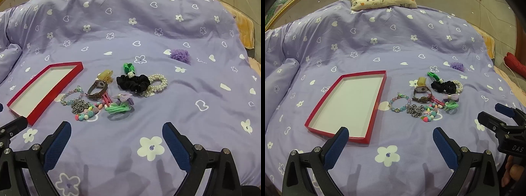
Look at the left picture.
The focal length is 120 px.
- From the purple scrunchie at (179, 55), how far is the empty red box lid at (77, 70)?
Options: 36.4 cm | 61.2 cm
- 36.4 cm
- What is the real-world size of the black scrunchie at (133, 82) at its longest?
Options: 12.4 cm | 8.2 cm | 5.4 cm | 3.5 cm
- 8.2 cm
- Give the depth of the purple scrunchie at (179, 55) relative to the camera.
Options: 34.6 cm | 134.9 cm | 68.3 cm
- 34.6 cm
